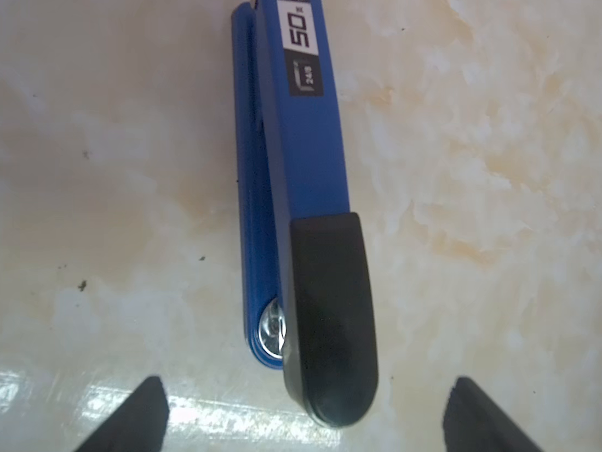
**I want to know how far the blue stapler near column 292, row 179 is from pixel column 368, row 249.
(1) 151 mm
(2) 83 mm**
2

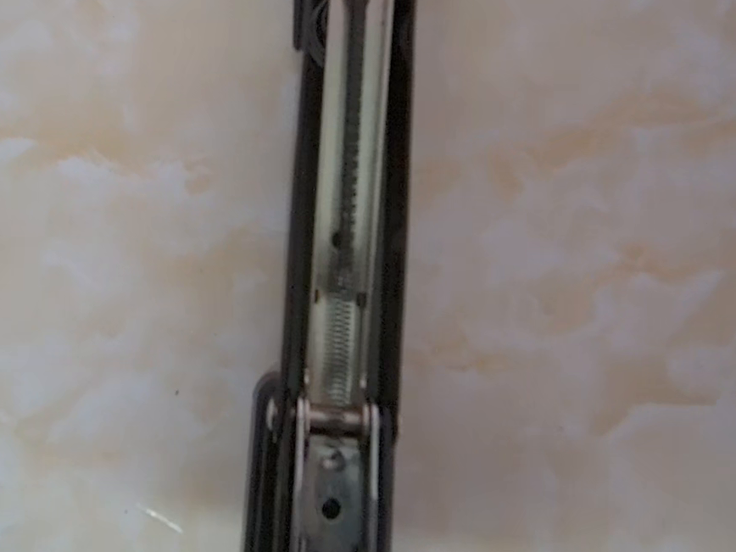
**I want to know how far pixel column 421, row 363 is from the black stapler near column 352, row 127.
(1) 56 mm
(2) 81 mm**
1

